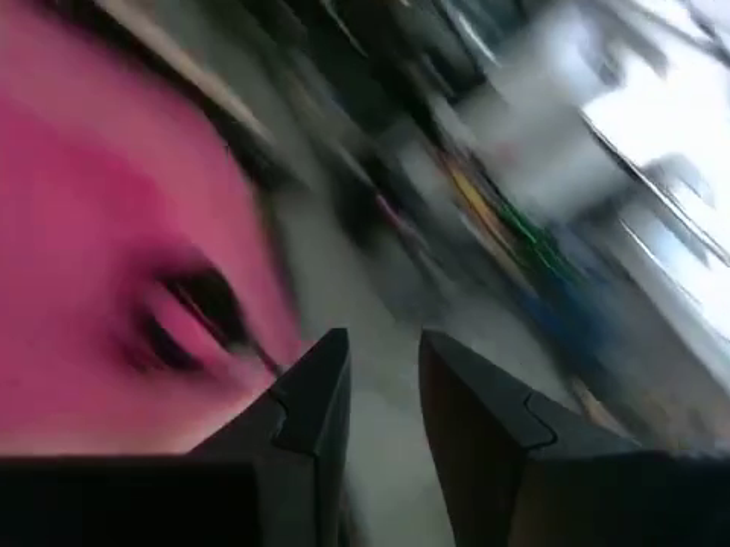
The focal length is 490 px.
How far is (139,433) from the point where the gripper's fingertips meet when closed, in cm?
20.9

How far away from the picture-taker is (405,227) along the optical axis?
3.58 metres

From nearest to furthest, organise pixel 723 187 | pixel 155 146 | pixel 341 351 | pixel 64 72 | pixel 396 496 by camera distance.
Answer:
1. pixel 341 351
2. pixel 64 72
3. pixel 155 146
4. pixel 396 496
5. pixel 723 187

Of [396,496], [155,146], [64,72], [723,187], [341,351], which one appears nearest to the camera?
[341,351]

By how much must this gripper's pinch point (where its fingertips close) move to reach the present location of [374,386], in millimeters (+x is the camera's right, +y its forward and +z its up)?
(41, 2408, -553)

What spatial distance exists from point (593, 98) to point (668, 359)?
180.5 cm

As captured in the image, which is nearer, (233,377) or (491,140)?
(233,377)

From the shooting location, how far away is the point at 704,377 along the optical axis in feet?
10.74

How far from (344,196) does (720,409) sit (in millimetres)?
2836

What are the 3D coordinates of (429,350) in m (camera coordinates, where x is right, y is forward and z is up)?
(0.012, 0.097, -0.015)

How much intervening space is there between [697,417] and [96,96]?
3873mm

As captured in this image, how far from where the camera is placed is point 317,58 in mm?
3677

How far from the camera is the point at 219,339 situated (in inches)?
14.03

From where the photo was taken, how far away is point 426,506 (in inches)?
88.45

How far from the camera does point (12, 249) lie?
10.34 inches

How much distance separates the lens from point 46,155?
0.32 m

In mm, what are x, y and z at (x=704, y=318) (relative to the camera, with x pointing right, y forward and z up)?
(2204, 3276, -292)

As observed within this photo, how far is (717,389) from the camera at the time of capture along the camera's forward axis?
128.37 inches

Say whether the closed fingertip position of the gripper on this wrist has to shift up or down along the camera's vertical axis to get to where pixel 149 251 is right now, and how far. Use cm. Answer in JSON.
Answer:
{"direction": "up", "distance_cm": 3.5}

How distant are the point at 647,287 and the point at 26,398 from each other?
3730mm

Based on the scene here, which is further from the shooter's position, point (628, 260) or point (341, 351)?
point (628, 260)

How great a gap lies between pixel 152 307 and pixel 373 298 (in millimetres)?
2871

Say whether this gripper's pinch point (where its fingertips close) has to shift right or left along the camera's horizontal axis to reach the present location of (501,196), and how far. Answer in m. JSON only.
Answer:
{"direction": "right", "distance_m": 0.944}

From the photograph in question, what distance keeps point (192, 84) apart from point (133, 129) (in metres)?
0.20

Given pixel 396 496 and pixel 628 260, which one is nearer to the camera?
pixel 396 496

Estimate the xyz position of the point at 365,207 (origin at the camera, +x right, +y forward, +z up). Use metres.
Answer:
(0.003, 3.584, 0.474)

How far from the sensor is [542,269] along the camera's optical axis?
11.331ft
